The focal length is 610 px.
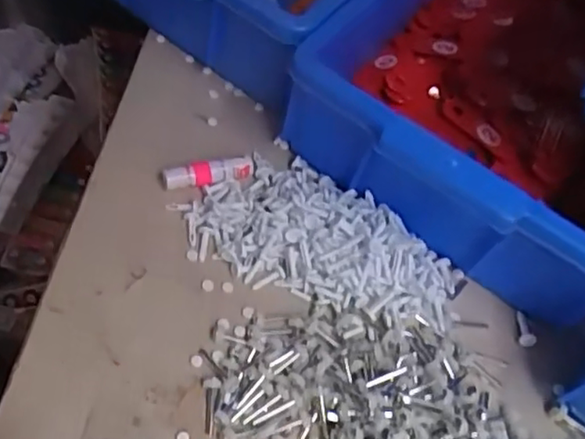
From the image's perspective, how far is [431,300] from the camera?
42.3 centimetres

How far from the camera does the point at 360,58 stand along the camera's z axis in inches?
18.38

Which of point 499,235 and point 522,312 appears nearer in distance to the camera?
point 499,235

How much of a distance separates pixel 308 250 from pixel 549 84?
28.1 centimetres

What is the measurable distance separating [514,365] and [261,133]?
0.795ft

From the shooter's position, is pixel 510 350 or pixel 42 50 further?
pixel 42 50

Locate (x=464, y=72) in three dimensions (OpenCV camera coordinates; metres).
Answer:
(0.134, -0.117, 0.517)

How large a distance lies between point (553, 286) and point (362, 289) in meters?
0.11

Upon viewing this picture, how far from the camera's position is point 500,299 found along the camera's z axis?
0.44m

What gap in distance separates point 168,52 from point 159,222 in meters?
0.17

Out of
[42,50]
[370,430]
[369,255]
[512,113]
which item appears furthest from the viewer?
[42,50]

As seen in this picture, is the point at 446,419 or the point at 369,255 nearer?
the point at 446,419

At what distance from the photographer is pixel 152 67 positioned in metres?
0.51

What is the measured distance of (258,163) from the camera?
1.510ft

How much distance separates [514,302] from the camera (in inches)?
17.06

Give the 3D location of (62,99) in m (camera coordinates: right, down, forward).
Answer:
(-0.355, -0.184, 0.904)

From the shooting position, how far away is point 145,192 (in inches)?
16.99

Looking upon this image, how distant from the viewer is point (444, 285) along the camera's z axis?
1.438 ft

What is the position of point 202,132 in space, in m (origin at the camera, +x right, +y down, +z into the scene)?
(-0.072, -0.068, 0.475)

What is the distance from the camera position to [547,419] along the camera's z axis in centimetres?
40.6

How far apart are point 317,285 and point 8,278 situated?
565 millimetres

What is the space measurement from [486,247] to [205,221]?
18.2 centimetres

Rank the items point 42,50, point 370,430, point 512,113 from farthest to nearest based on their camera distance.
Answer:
1. point 42,50
2. point 512,113
3. point 370,430
